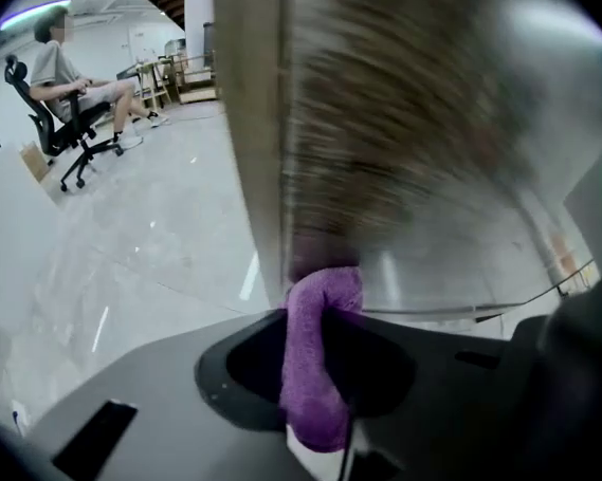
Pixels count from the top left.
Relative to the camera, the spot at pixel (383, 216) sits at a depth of 7.2 centimetres.
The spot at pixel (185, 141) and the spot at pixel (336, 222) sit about 133.7 centimetres from each other.
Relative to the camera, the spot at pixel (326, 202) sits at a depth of 7.0 centimetres.
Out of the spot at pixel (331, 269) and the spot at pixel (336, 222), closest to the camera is the spot at pixel (336, 222).
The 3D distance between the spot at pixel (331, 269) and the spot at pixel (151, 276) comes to 56.1 centimetres.
